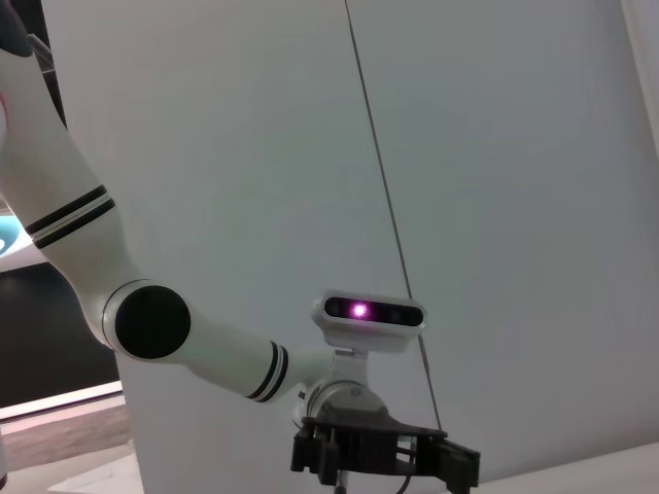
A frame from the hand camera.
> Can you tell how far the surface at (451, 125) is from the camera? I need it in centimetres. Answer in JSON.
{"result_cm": 83.8}
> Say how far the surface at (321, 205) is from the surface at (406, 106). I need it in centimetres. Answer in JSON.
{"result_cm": 17.4}
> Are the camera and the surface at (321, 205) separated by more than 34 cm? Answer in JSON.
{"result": true}
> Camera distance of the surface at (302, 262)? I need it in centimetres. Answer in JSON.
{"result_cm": 81.8}
